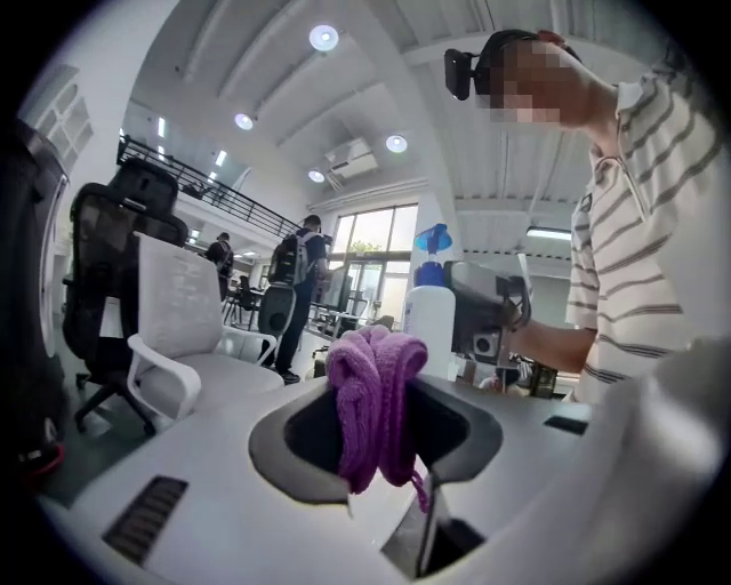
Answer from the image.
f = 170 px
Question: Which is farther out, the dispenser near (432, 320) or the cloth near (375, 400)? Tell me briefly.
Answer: The dispenser is the more distant one.

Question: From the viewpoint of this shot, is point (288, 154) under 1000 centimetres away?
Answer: Yes.

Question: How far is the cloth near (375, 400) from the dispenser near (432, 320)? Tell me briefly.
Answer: ~8 centimetres

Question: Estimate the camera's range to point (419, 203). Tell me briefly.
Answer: The camera is 450 centimetres from point (419, 203).

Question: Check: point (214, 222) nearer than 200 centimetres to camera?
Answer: No.

